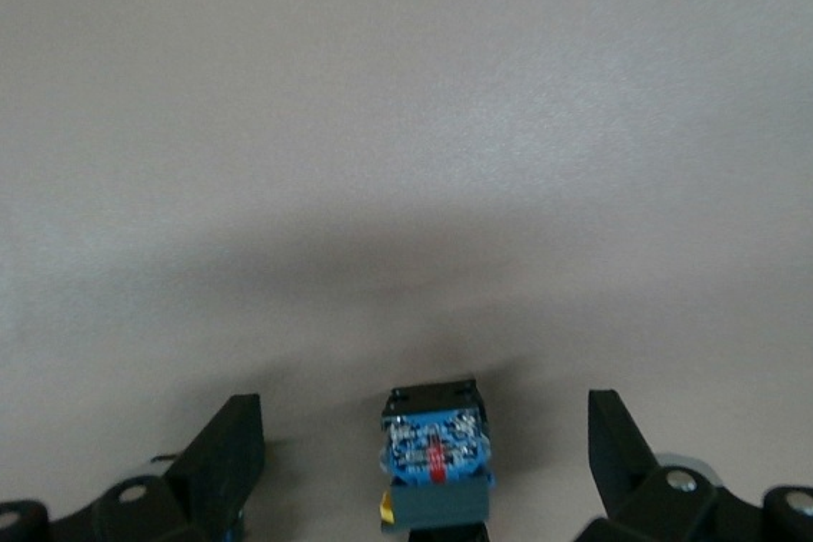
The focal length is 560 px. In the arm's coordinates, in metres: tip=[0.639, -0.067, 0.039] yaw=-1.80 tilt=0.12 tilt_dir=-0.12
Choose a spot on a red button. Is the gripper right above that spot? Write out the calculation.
Red button: pixel (435, 455)
Where the gripper would land: (434, 358)
Gap right in the image: about 0.001 m
Gap up in the image: about -0.022 m
Image right, in the arm's axes = (cos(yaw), sin(yaw)) = (cos(-1.80), sin(-1.80)) = (-0.227, -0.974)
Image up, in the arm's axes = (-sin(yaw), cos(yaw)) = (0.974, -0.227)
Move = gap right * image right + gap up * image up = 0.001 * (-0.227, -0.974) + (-0.022) * (0.974, -0.227) = (-0.022, 0.004) m
New position = tip + move = (0.639, -0.067) + (-0.022, 0.004) = (0.617, -0.063) m
Distance to move = sqrt((-0.022)^2 + 0.004^2) = 0.022 m
Lined up (within 0.02 m)? 0.022 >= 0.02, so no
